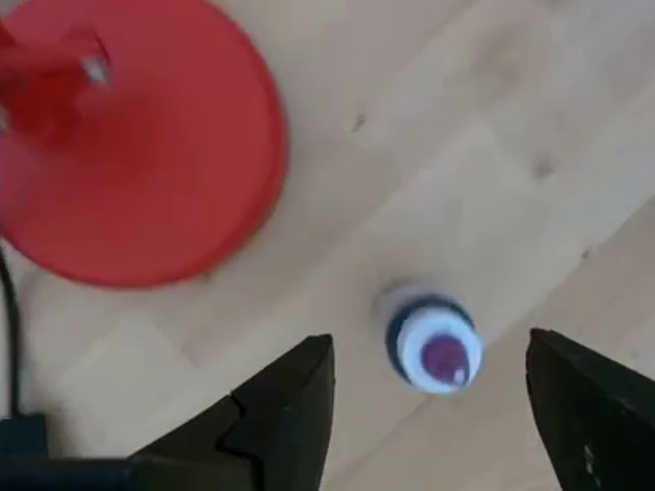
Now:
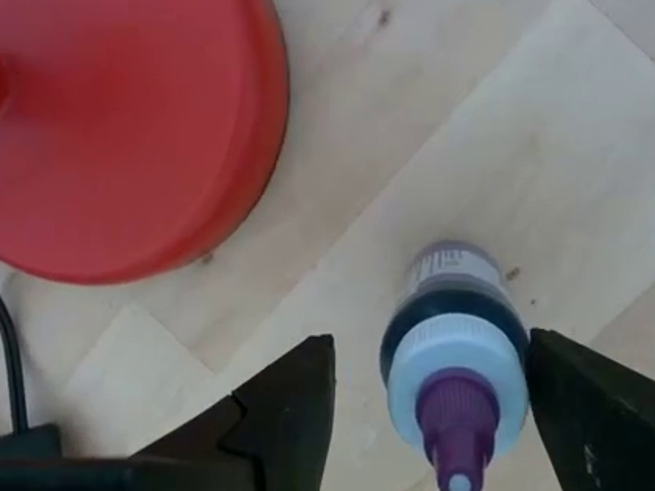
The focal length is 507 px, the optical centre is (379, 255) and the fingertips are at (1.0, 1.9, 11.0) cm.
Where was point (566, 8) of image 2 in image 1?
[477, 132]
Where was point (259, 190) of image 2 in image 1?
[258, 229]
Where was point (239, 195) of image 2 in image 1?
[244, 231]
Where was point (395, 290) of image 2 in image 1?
[358, 313]
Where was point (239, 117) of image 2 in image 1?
[257, 175]
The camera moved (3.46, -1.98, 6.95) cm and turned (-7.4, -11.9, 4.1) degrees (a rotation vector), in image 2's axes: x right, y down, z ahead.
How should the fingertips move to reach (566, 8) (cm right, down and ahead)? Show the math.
In image 1: (477, 132)
Lens distortion: small, but the shift is too small to rely on once the turn is undone
Depth by eye ≈ 16.6 cm
Right of the camera = (x − centre x) × depth ÷ focal length = (566 − 379) × 16.6 ÷ 507 = 6.1 cm
Down from the camera = (y − centre y) × depth ÷ focal length = (8 − 255) × 16.6 ÷ 507 = -8.1 cm
Offset = (right, down, depth) − fingertips = (6.1, -8.1, 16.6) − (1.0, 1.9, 11.0) = (5.1, -10.0, 5.6) cm
Between the fingers? no
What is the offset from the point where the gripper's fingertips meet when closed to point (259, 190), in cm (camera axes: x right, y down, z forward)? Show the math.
In image 1: (258, 229)
Lens distortion: small
Corrected for the turn = (258, 229) rotated by (7.4, 11.9, -4.1) degrees = (361, 169)
Parallax in x = 361 − 259 = 102 px
Pixels from centre = 361 − 379 = -18 px
Depth = (focal length × move right − pixels from centre × move ahead) ÷ parallax = (507 × 3.46 − (-18) × 6.95) ÷ 102 = (1754.22 − (-125.1)) ÷ 102 = 1879.32 ÷ 102 = 18.4 cm
Right of the camera = (x − centre x) × depth ÷ focal length = (259 − 379) × 18.4 ÷ 507 = -4.4 cm
Down from the camera = (y − centre y) × depth ÷ focal length = (190 − 255) × 18.4 ÷ 507 = -2.4 cm
Offset = (right, down, depth) − fingertips = (-4.4, -2.4, 18.4) − (1.0, 1.9, 11.0) = (-5.4, -4.3, 7.4) cm
Between the fingers? no
